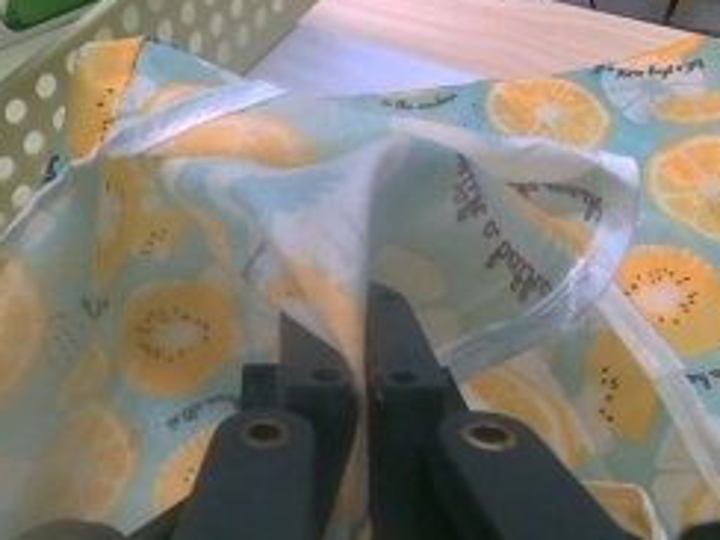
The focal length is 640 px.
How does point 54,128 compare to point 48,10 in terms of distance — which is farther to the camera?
point 48,10

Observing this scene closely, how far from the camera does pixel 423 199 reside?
12.3cm

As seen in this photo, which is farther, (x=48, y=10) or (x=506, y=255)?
(x=48, y=10)

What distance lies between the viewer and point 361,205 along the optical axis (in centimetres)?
10.3

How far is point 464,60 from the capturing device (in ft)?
1.141

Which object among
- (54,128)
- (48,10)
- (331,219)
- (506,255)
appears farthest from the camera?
(48,10)

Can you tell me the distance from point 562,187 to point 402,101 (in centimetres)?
16.5

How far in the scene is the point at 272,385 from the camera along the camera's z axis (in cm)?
8.3

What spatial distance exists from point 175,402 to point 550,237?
125 mm

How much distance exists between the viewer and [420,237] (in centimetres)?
13.0

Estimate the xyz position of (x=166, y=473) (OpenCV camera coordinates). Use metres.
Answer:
(-0.059, 0.062, 0.187)

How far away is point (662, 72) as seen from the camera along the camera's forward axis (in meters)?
0.302

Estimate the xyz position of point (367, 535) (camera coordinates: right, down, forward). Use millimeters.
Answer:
(1, 34, 81)

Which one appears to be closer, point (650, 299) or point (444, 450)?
point (444, 450)

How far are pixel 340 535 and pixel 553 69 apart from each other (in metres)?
0.313

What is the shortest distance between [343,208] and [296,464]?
1.92 inches

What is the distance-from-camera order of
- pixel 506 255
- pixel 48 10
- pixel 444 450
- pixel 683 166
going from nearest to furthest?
pixel 444 450 → pixel 506 255 → pixel 683 166 → pixel 48 10

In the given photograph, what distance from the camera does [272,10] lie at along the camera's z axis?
32.4 cm

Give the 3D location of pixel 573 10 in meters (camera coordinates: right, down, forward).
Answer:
(0.117, -0.144, 0.378)

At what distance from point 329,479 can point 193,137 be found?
8.9 centimetres

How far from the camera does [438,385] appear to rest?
7.8 centimetres

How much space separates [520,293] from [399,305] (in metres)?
0.049

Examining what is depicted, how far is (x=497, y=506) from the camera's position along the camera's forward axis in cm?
6.0
